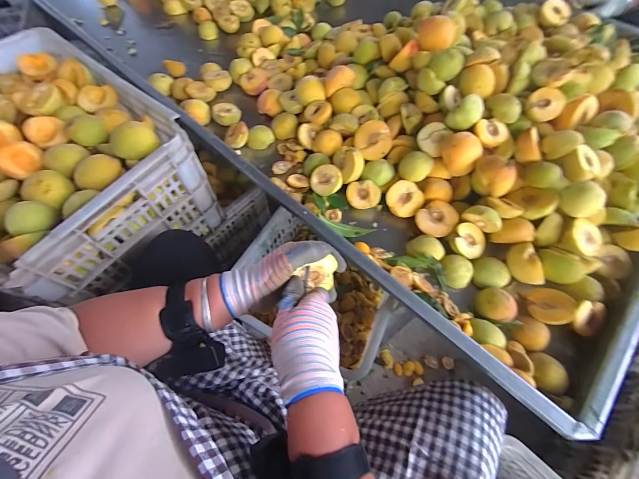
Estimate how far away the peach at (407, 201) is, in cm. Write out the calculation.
Endpoints: (390, 211), (417, 185)
True span ≈ 7.4 cm
Span in pixels = √((417 − 390)² + (211 − 185)²) = 37 px
Focal length ≈ 290 px
Distance = focal length × true span ÷ span in pixels = 290 × 7.4 ÷ 37 = 58.0 cm
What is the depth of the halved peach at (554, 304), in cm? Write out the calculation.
Endpoints: (523, 296), (576, 310)
True span ≈ 8.7 cm
Span in pixels = √((576 − 523)² + (310 − 296)²) = 55 px
Distance = focal length × true span ÷ span in pixels = 290 × 8.7 ÷ 55 = 45.9 cm
